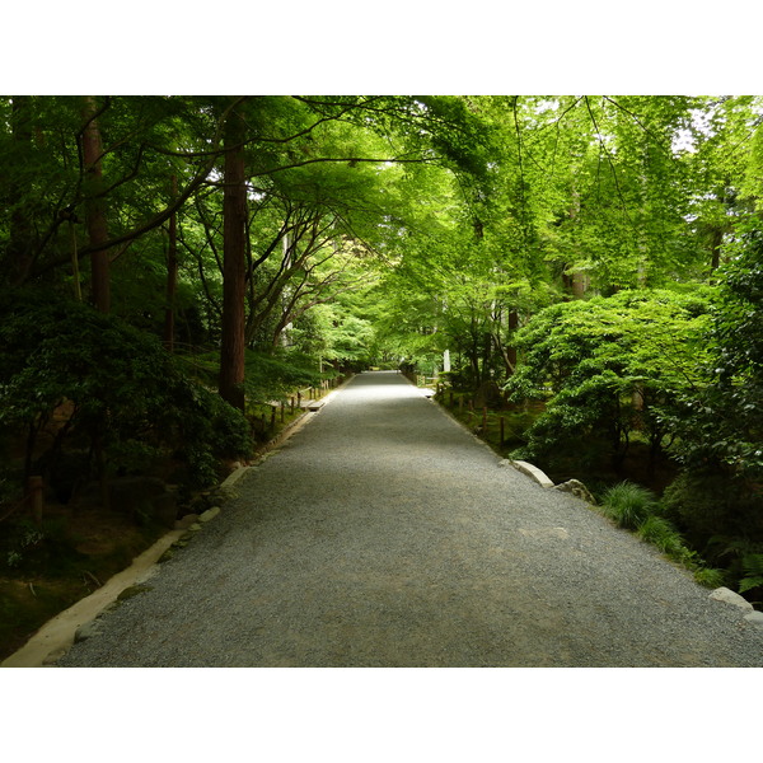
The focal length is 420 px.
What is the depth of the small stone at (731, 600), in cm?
267.4
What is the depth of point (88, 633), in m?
2.447
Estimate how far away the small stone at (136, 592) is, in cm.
292.4
